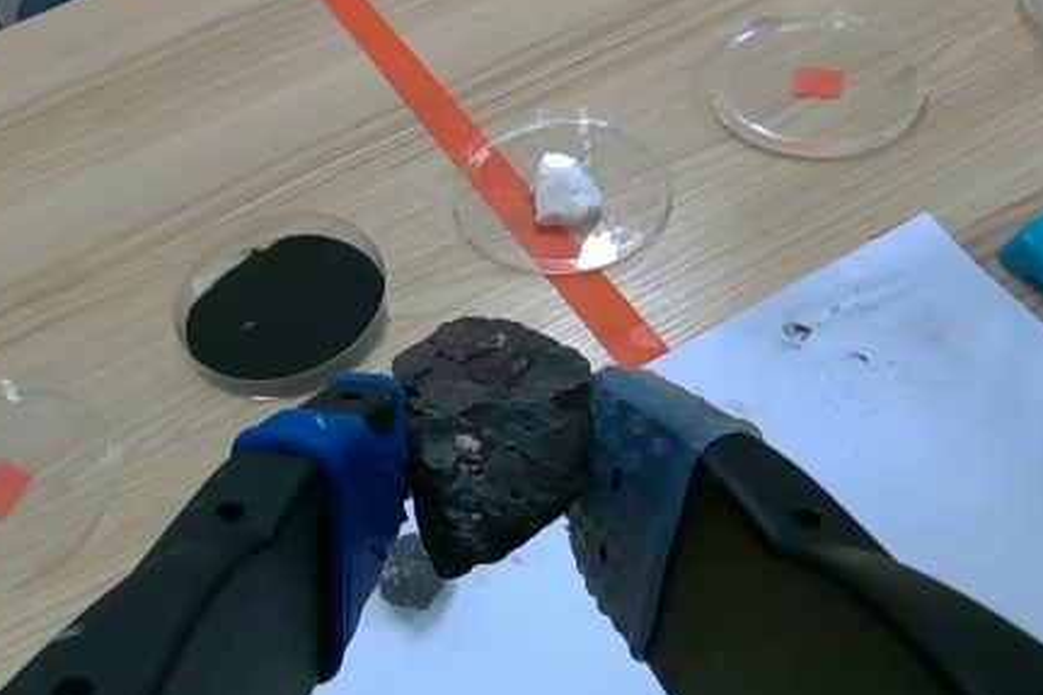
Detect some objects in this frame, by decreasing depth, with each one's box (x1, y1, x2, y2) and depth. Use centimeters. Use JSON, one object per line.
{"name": "clear petri dish", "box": [704, 15, 929, 157], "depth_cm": 41.8}
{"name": "clear petri dish", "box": [443, 109, 673, 276], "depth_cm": 39.5}
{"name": "white rock", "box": [532, 153, 603, 225], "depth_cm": 38.7}
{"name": "petri dish with black powder", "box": [174, 216, 387, 397], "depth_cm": 38.6}

